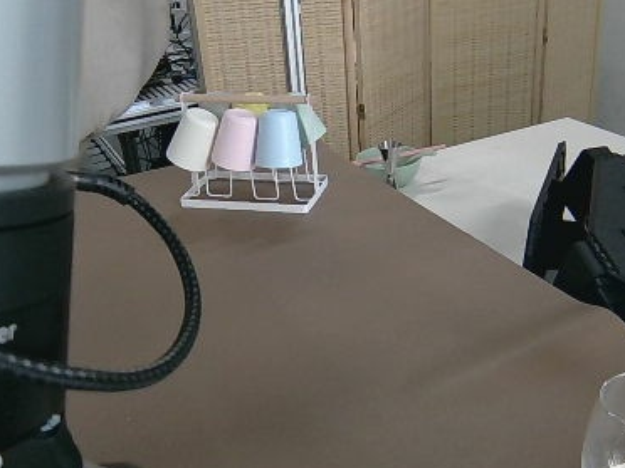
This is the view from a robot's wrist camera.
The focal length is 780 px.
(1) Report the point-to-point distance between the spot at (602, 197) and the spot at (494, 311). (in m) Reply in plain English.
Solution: Looks like 0.256 m.
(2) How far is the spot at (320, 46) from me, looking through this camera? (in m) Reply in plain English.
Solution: Close to 1.982 m.
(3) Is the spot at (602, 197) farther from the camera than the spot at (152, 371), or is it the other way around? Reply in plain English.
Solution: Looks like the spot at (602, 197).
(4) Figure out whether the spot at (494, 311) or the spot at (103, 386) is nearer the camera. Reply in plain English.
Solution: The spot at (103, 386) is nearer the lens.
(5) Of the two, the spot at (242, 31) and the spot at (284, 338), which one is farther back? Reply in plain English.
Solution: I'd go with the spot at (242, 31).
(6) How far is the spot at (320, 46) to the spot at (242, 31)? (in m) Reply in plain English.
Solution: I get 0.199 m.
